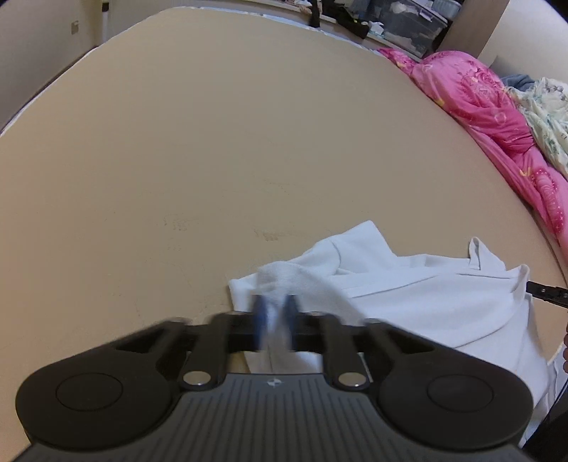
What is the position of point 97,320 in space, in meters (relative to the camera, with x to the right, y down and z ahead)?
(-0.139, 0.064, 0.165)

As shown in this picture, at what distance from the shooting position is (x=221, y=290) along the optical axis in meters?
0.21

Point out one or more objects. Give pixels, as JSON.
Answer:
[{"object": "small white garment", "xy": [419, 295]}, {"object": "pink quilt", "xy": [497, 117]}, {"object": "floral blanket", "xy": [547, 113]}]

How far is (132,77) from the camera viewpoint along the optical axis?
374 mm

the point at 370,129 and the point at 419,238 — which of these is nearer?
the point at 419,238

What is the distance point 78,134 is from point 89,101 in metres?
0.10

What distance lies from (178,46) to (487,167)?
1027 millimetres

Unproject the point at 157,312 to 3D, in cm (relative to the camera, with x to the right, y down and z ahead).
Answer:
(-9.3, 5.7, 18.6)

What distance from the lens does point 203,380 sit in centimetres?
6.0

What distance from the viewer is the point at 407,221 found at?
34.1 centimetres

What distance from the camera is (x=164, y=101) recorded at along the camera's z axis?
347mm

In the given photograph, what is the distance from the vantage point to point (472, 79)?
33.61 inches

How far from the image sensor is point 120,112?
307 mm

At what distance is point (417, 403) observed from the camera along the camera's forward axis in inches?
1.89

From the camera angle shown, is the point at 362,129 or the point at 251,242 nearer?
the point at 251,242

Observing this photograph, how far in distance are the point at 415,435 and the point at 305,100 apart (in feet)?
1.72

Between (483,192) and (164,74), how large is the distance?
0.78 metres

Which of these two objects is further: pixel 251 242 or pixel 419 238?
pixel 419 238
